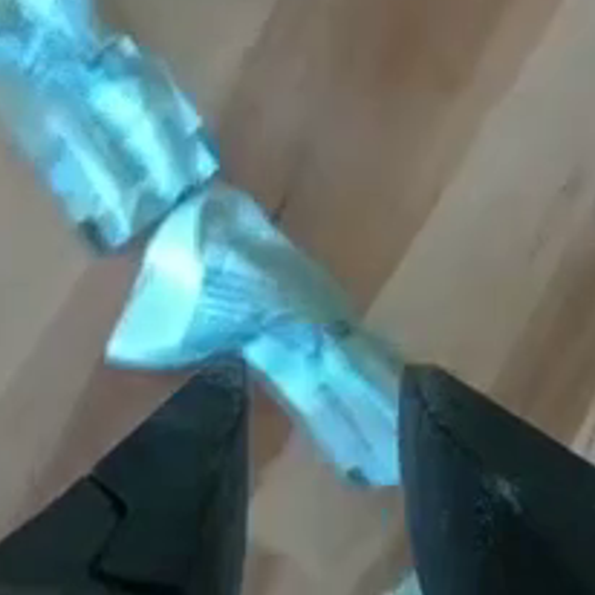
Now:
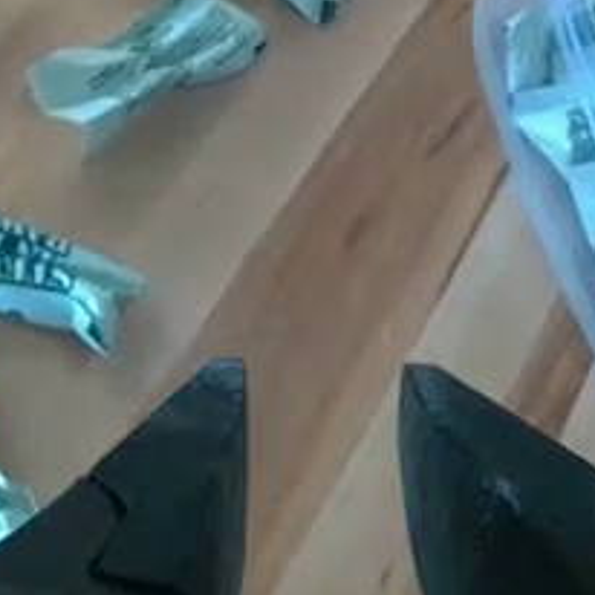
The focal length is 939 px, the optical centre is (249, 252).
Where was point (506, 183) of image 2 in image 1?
out of view
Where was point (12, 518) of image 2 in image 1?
[143, 89]
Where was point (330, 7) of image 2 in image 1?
out of view
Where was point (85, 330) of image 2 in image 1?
out of view
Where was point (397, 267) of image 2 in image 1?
out of view
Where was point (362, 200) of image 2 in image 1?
out of view
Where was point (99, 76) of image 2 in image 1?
out of view
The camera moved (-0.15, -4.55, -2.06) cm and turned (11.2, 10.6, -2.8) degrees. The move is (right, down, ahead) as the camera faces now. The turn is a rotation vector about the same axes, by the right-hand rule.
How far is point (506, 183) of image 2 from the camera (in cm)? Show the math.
In image 1: out of view, so can't triangulate
Depth by eye ≈ 24.4 cm
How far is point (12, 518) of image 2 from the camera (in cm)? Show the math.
In image 1: (143, 89)
Lens distortion: small
With the camera's turn undone = (143, 89) rotated by (-11.2, -10.6, 2.8) degrees = (-32, 263)
Shift in y = 263 − 518 = -255 px
Pixels from centre = 263 − 252 = 11 px
Depth = (focal length × move down − pixels from centre × move ahead) ÷ shift = (939 × (-4.55) − 11 × (-2.06)) ÷ (-255) = (-4272.45 − (-22.66)) ÷ (-255) = -4249.79 ÷ (-255) = 16.7 cm
